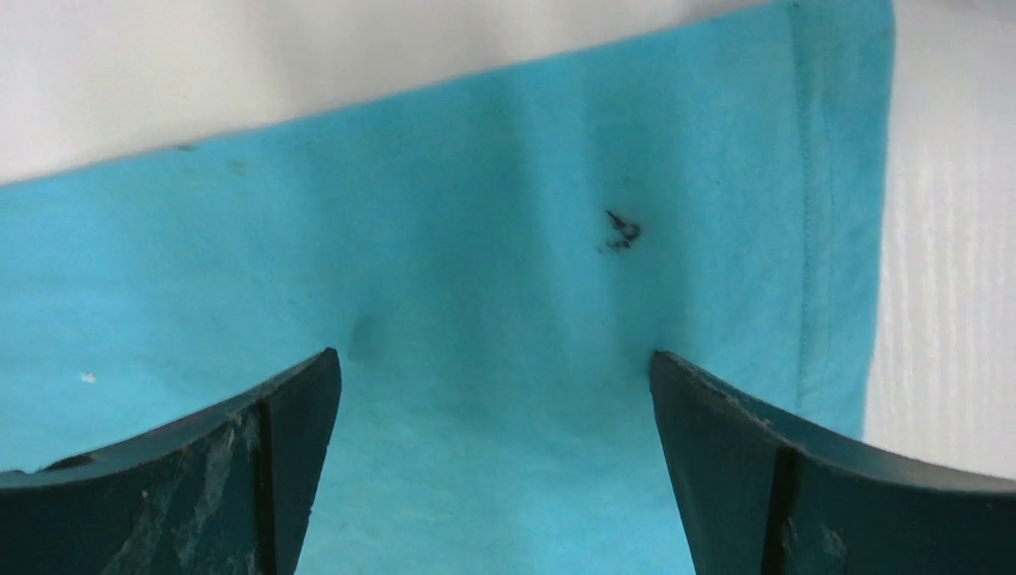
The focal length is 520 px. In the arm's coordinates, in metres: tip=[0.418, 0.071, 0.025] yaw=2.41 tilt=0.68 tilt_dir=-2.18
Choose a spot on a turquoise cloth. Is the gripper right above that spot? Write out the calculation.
Turquoise cloth: pixel (386, 228)
Where the gripper would land: (497, 353)
Error right in the picture: about -0.032 m
Error up in the picture: about 0.039 m
Picture right, in the arm's axes = (cos(yaw), sin(yaw)) = (cos(2.41), sin(2.41)) = (-0.744, 0.668)
Picture up, in the arm's axes = (-sin(yaw), cos(yaw)) = (-0.668, -0.744)
Move = error right * picture right + error up * picture up = -0.032 * (-0.744, 0.668) + 0.039 * (-0.668, -0.744) = (-0.002, -0.050) m
New position = tip + move = (0.418, 0.071) + (-0.002, -0.050) = (0.416, 0.021) m
Distance to move = sqrt((-0.002)^2 + (-0.050)^2) = 0.050 m
Lined up (within 0.02 m)? 0.050 >= 0.02, so no
